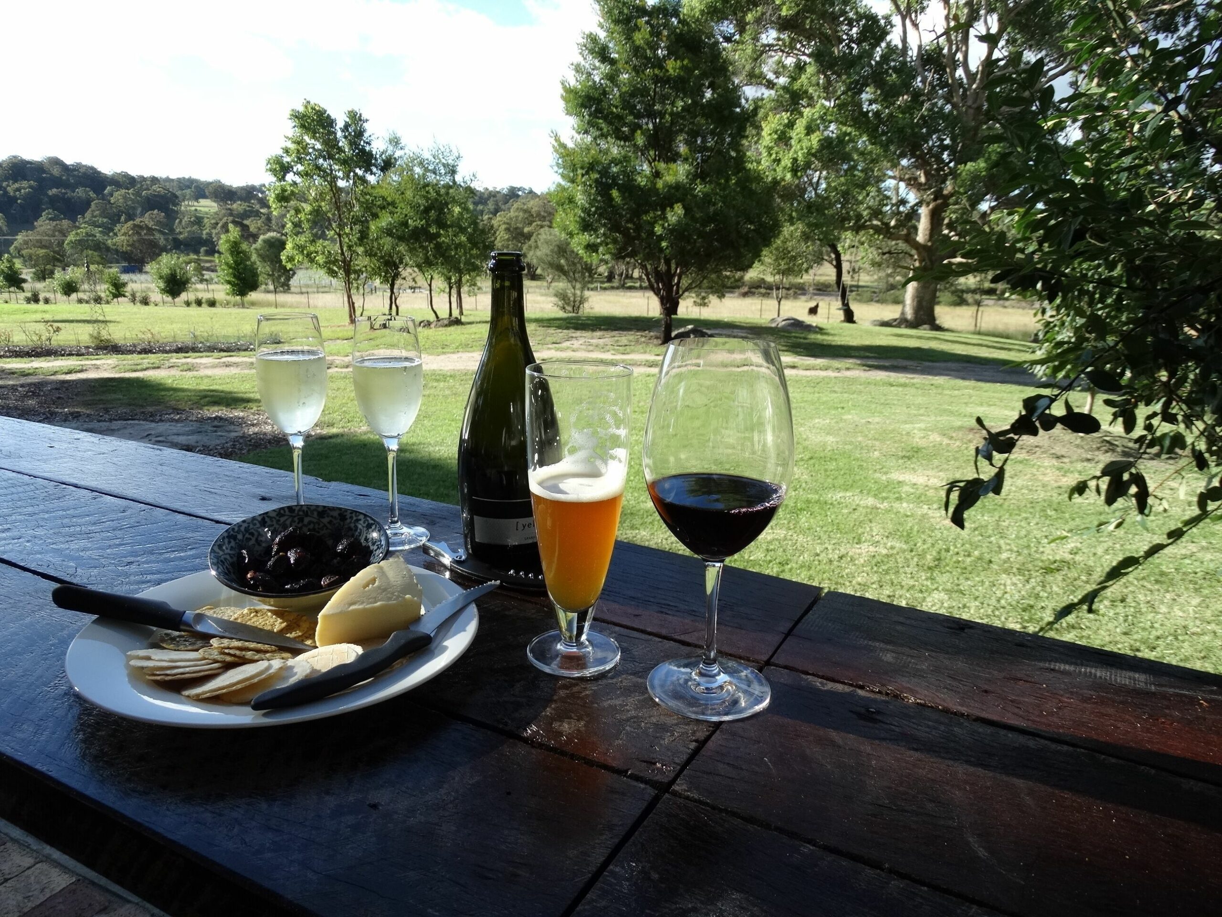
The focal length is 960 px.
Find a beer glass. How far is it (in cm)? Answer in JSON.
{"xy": [576, 501], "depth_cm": 63.0}
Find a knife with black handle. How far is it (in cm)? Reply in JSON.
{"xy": [164, 616], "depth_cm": 64.5}
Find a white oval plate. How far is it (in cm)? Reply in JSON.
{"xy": [177, 710], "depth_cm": 56.0}
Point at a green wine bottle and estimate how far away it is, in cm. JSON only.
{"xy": [500, 435], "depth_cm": 88.2}
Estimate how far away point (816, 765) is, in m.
0.57
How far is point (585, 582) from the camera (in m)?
0.66
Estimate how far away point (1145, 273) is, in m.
0.72
